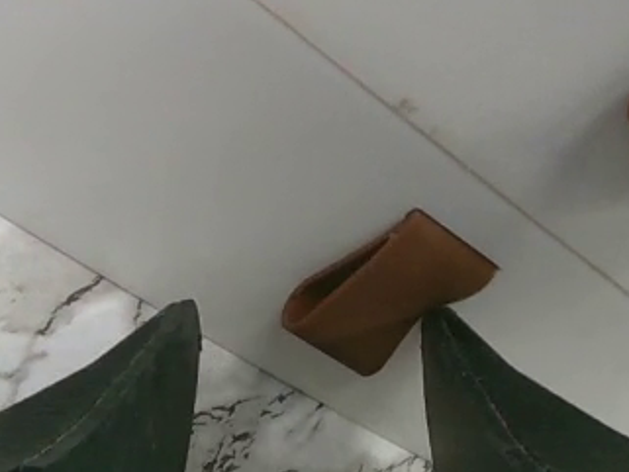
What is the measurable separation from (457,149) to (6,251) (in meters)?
0.089

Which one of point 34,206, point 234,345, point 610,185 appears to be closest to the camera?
point 610,185

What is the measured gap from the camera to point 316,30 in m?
0.106

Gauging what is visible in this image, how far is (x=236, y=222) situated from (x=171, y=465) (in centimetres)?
4.3

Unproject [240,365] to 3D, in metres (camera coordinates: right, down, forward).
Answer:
(-0.016, 0.028, 0.171)

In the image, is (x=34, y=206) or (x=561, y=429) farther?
(x=34, y=206)

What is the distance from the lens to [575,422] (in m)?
0.088

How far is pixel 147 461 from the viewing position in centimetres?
10.9

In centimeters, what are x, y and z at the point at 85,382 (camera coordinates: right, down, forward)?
(-3.0, 1.9, 10.3)

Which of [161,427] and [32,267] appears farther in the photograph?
[32,267]

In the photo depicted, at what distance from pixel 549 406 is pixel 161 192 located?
0.077 meters

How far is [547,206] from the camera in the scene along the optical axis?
120 millimetres

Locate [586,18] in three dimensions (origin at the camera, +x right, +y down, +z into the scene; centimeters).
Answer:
(3.4, -2.7, 9.4)

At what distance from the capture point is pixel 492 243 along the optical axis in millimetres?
130

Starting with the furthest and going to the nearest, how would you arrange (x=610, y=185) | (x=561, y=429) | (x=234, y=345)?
(x=234, y=345)
(x=610, y=185)
(x=561, y=429)

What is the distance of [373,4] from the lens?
0.101 m

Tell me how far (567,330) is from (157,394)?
0.076 m

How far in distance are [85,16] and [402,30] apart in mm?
47

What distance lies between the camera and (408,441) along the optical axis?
0.188 metres

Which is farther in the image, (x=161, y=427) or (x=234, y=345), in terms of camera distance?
(x=234, y=345)

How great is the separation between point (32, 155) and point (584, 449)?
0.345 feet

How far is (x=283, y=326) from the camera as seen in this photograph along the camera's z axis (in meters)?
0.161

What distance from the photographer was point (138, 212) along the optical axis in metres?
0.144
